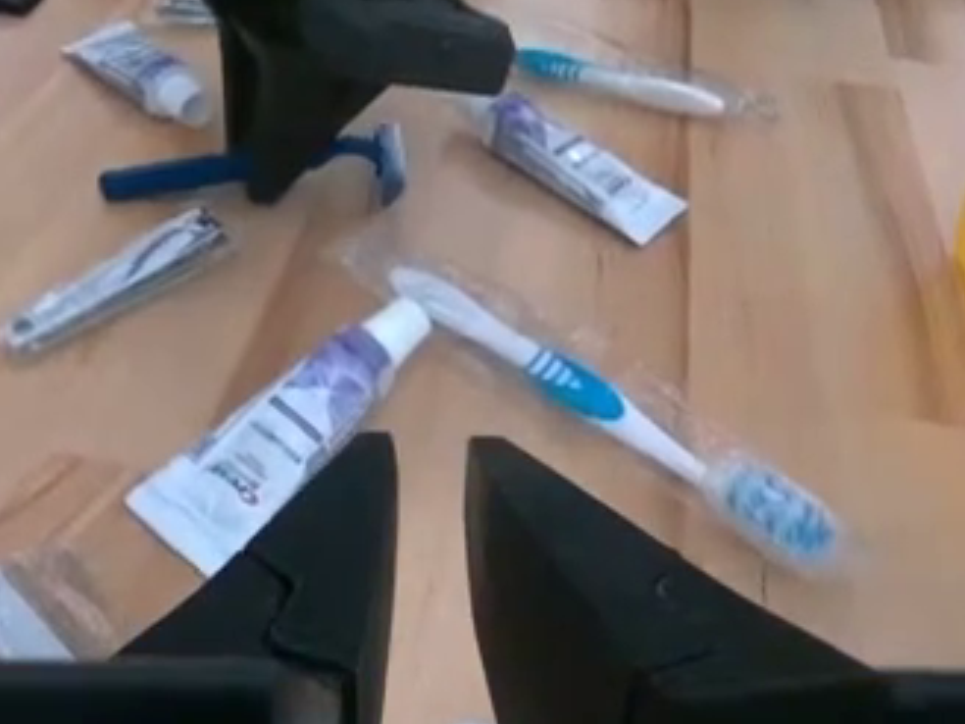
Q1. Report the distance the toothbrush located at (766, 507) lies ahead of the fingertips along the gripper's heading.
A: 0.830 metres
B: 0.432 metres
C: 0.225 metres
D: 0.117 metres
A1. D

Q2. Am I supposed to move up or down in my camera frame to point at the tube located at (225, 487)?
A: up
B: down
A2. B

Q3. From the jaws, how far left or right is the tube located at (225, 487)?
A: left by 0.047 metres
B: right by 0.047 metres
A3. A

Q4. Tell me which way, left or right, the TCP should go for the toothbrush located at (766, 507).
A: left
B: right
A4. B

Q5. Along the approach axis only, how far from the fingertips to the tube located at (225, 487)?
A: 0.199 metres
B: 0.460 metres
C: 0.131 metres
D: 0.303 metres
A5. C

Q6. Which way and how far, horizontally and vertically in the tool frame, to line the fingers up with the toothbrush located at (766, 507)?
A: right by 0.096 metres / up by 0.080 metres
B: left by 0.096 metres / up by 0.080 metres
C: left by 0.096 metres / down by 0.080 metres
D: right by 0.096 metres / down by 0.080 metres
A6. D

